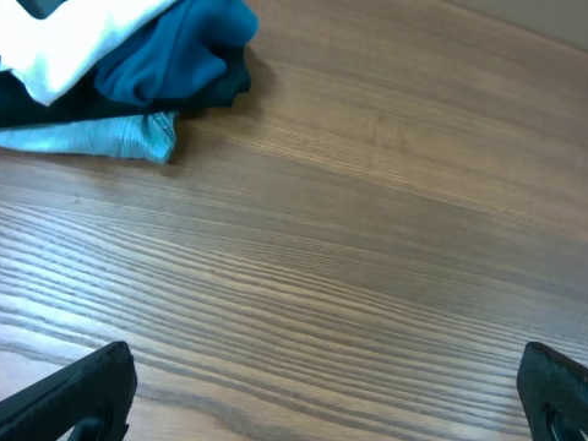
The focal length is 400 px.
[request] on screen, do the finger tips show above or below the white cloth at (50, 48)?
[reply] below
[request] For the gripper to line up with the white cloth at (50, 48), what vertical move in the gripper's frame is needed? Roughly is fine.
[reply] up: 6 cm
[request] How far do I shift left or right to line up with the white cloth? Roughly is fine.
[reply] left: 20 cm
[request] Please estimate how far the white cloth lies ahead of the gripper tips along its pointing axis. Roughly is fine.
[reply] 23 cm
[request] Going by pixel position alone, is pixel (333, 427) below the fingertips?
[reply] yes
